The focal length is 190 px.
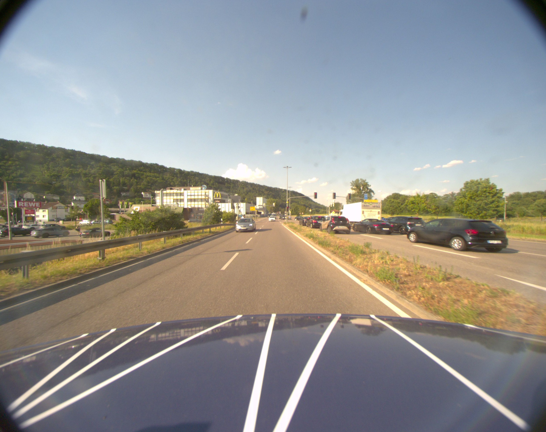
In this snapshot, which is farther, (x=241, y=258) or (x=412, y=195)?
(x=412, y=195)

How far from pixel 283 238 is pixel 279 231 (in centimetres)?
645

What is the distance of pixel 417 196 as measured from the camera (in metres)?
55.7

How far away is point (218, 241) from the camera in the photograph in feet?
43.1

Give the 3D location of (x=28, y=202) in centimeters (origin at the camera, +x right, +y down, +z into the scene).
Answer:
(-6035, -390, 4707)

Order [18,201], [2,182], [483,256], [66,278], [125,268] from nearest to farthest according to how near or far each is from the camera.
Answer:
[66,278], [125,268], [483,256], [2,182], [18,201]

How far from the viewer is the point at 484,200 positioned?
101 ft

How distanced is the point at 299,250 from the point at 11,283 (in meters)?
9.11

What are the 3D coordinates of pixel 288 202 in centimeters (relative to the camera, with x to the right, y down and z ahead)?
(295, -334, 4068)

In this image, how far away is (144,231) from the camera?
1343 centimetres

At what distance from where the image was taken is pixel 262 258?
7.52 meters

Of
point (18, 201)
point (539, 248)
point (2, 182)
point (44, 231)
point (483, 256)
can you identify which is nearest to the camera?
point (483, 256)

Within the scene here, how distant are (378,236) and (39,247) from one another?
21072mm

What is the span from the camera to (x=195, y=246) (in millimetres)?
11496

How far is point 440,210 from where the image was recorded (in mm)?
79702

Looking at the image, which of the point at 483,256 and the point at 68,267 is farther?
the point at 483,256

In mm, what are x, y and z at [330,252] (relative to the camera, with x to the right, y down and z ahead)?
(2251, 1362, 7682)

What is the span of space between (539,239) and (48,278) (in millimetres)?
27022

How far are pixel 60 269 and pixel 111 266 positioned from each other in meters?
1.51

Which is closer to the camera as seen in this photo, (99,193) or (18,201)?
(99,193)

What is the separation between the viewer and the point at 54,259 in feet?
16.2

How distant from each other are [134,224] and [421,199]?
214 feet

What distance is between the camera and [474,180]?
1309 inches
